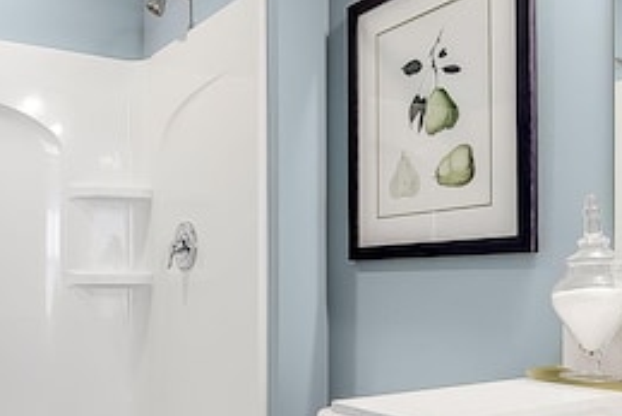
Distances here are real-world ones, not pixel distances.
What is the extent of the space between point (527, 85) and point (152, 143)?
1588 mm

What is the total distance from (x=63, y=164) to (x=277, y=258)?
3.56 ft

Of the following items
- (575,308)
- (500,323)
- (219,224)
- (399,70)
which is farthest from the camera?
(219,224)

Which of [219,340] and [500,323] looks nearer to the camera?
[500,323]

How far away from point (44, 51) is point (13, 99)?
0.23 meters

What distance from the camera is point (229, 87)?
2.34 m

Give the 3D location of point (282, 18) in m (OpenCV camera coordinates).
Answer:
(-0.10, -0.54, 2.17)

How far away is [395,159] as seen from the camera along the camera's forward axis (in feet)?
6.48

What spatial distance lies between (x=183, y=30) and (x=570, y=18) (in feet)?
4.93

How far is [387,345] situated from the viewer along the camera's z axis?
6.45ft

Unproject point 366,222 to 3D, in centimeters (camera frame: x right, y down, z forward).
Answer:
(14, 5, 205)

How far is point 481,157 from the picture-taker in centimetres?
173

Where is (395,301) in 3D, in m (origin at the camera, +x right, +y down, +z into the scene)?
(0.22, 0.26, 1.96)

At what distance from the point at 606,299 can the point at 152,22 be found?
215 centimetres

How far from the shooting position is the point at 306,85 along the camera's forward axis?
2190 millimetres

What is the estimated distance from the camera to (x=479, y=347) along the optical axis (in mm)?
1711

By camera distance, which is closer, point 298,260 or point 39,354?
point 298,260

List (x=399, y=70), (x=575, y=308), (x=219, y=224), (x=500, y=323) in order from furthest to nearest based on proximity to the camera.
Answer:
(x=219, y=224) > (x=399, y=70) > (x=500, y=323) > (x=575, y=308)

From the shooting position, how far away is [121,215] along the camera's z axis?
2820 millimetres

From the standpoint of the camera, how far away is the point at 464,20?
5.88 ft

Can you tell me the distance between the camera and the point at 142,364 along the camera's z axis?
276cm

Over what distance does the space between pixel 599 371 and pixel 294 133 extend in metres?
1.07

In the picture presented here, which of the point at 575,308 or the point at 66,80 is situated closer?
the point at 575,308
